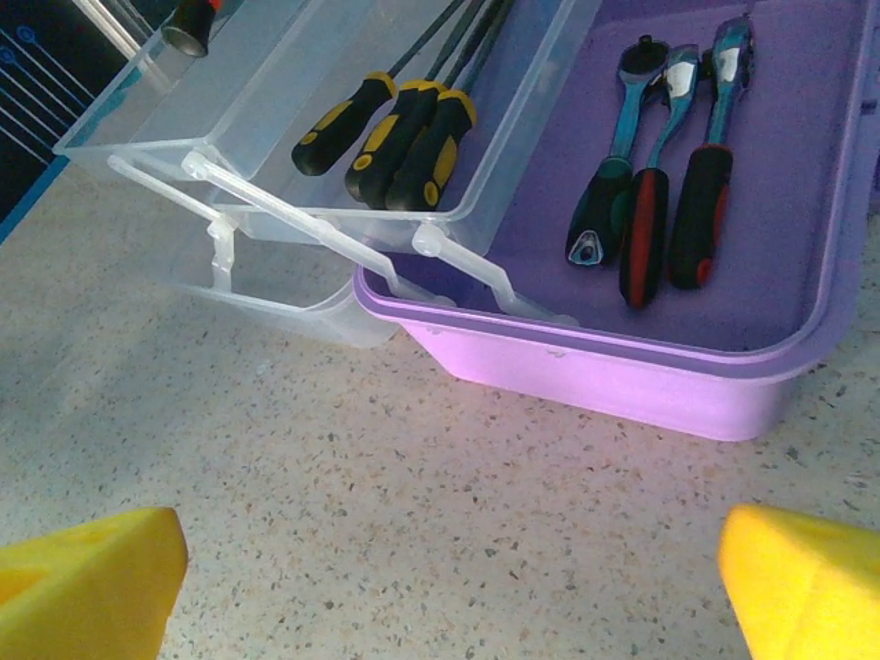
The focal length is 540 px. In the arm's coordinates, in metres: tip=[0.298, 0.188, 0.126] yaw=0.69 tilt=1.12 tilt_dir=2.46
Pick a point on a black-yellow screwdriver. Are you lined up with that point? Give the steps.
Black-yellow screwdriver: pixel (417, 189)
Going straight down, the gripper lands at: (580, 622)
Offset right in the picture: about -0.017 m
Offset up in the picture: about 0.122 m
Picture right, in the arm's axes = (cos(yaw), sin(yaw)) = (cos(0.69), sin(0.69)) = (0.771, 0.637)
Picture up, in the arm's axes = (-sin(yaw), cos(yaw)) = (-0.637, 0.771)
Move = offset right * picture right + offset up * picture up = -0.017 * (0.771, 0.637) + 0.122 * (-0.637, 0.771) = (-0.091, 0.083) m
New position = tip + move = (0.298, 0.188) + (-0.091, 0.083) = (0.207, 0.271) m
Distance to move = sqrt((-0.091)^2 + 0.083^2) = 0.123 m
Lined up (within 0.02 m)? 0.123 >= 0.02, so no
